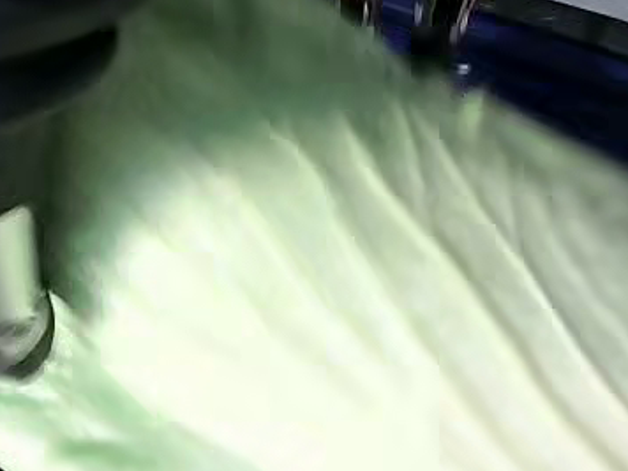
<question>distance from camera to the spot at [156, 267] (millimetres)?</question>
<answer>96 mm.</answer>
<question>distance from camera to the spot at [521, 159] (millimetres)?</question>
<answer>105 mm.</answer>
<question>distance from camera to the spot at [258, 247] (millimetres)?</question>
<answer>99 mm.</answer>
